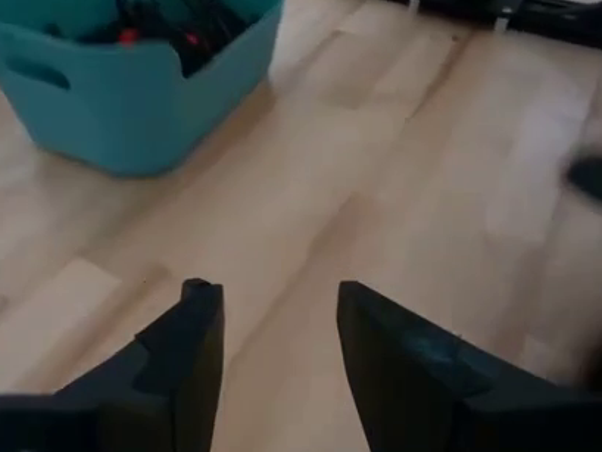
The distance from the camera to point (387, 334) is 80 millimeters.
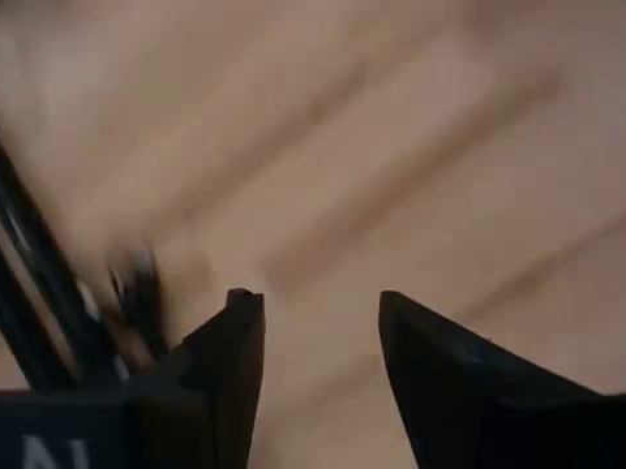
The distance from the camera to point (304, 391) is 268 millimeters.
